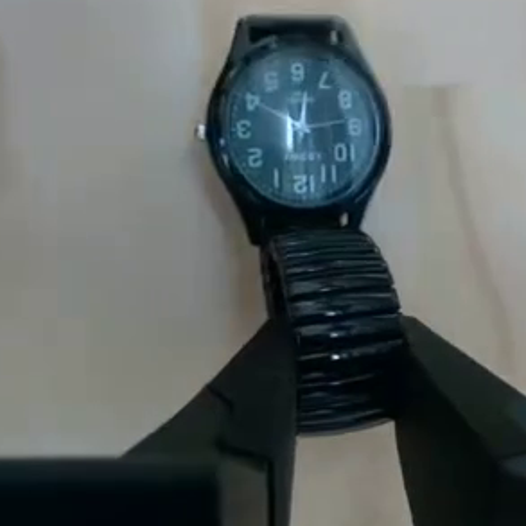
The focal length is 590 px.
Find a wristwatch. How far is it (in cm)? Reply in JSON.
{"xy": [297, 128], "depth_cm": 10.8}
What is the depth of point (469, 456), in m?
0.066
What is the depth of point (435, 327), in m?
0.132
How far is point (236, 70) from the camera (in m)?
0.108
